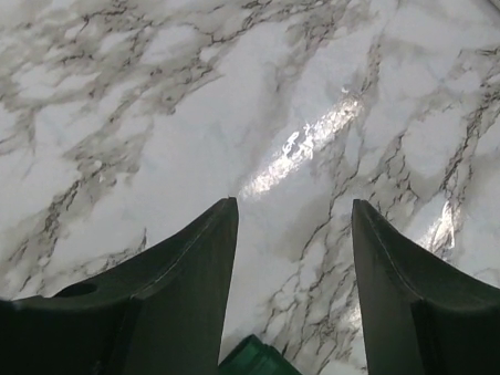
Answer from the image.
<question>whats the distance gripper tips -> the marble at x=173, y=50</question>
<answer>The marble at x=173, y=50 sits 20.5 centimeters from the gripper's fingertips.</answer>
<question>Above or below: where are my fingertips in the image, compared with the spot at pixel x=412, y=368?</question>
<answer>The fingertips appear above the spot at pixel x=412, y=368 in the image.</answer>
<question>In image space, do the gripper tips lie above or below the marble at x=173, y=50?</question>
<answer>The gripper tips appear below the marble at x=173, y=50 in the shot.</answer>
